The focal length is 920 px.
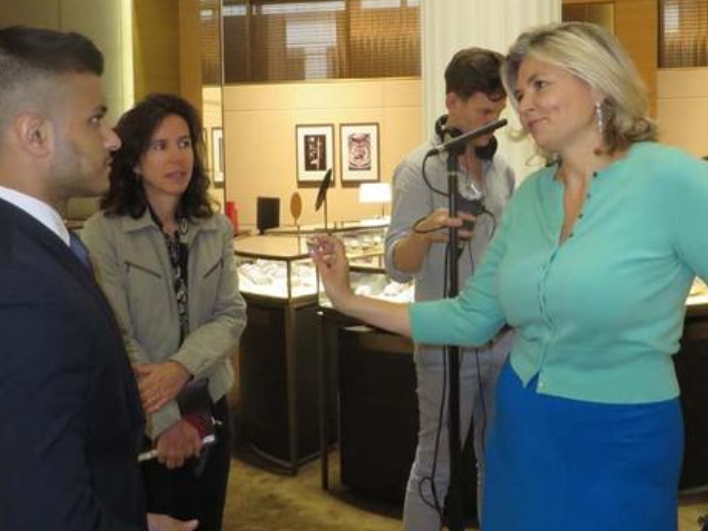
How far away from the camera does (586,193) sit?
1.85 m

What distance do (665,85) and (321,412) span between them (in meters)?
7.87

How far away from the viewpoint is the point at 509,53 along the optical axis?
2.03m

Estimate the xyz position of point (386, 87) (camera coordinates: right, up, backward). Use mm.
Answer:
(410, 2255, -11512)

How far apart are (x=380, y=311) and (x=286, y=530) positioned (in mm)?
2084

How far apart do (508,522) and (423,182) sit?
130 cm

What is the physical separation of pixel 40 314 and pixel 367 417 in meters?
3.10

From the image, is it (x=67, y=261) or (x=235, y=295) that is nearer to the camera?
(x=67, y=261)

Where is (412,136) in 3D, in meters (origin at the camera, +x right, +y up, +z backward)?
(0.75, 1.64, -11.59)

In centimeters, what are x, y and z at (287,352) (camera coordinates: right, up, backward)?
(-33, -43, -466)

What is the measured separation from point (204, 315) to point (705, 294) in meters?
2.60

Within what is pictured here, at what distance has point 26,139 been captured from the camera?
132cm

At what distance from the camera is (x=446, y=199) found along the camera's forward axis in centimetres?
294

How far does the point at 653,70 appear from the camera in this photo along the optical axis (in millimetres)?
10276

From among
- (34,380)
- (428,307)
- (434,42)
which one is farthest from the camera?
(434,42)

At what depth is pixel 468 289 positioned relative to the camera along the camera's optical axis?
2.11 metres

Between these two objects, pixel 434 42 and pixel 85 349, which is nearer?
pixel 85 349

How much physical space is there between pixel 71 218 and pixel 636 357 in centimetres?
677

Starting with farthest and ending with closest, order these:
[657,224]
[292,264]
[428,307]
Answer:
[292,264]
[428,307]
[657,224]

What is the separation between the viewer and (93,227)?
239 cm

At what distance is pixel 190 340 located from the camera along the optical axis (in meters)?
2.42

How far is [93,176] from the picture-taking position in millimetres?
1376
